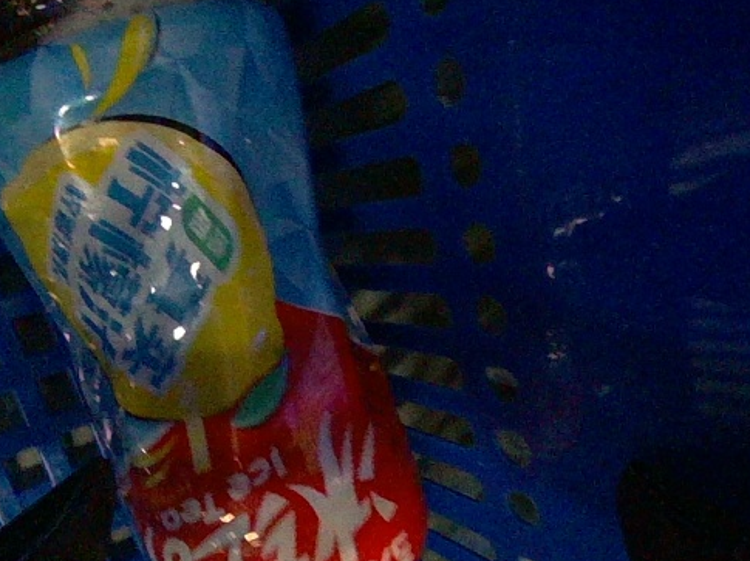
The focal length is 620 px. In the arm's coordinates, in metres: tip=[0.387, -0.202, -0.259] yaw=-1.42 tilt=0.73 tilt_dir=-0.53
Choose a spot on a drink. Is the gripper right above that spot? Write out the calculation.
Drink: at (262, 478)
Spot straight below the gripper: (319, 469)
Offset right in the image ~ -0.010 m
Offset up in the image ~ -0.001 m
Image right, in the arm's axes = (cos(yaw), sin(yaw)) = (cos(-1.42), sin(-1.42)) = (0.150, -0.989)
Image up, in the arm's axes = (-sin(yaw), cos(yaw)) = (0.989, 0.150)
Move = offset right * image right + offset up * image up = -0.010 * (0.150, -0.989) + (-0.001) * (0.989, 0.150) = (-0.002, 0.010) m
Target = tip + move = (0.387, -0.202) + (-0.002, 0.010) = (0.385, -0.192) m
Distance to move = sqrt((-0.002)**2 + 0.010**2) = 0.010 m
Lined up (within 0.02 m)? 0.010 < 0.02, so yes
